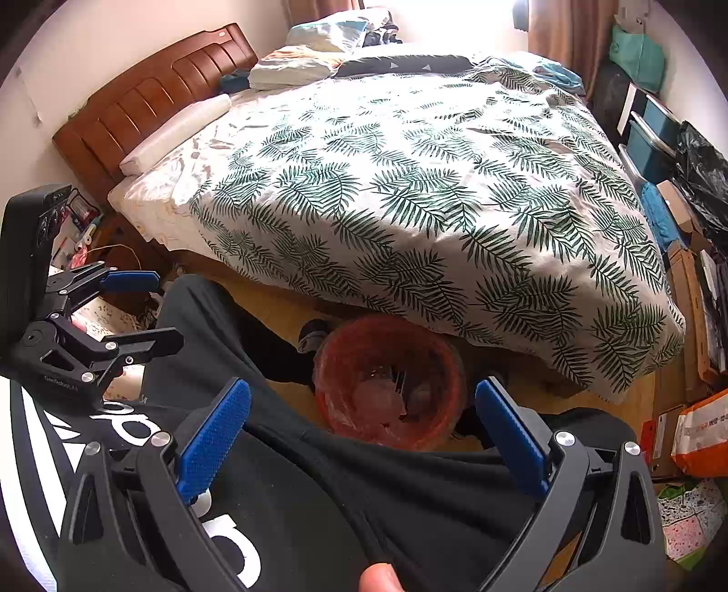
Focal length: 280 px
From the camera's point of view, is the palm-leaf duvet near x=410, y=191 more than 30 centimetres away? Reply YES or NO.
YES
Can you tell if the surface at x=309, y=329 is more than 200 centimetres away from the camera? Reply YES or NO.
NO
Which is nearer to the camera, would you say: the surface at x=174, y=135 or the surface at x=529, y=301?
the surface at x=529, y=301
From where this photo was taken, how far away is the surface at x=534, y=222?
approx. 35.6 centimetres
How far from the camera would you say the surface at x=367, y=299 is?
approx. 59.1 centimetres
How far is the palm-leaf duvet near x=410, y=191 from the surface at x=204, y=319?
approx. 40.1 centimetres
